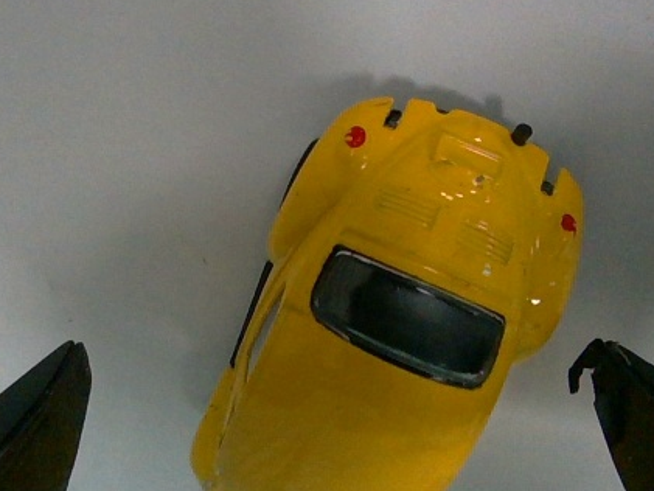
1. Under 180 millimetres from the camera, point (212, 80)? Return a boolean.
True
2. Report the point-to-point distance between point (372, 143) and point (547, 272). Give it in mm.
About 30 millimetres.
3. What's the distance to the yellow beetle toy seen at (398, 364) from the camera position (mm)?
About 86 millimetres.
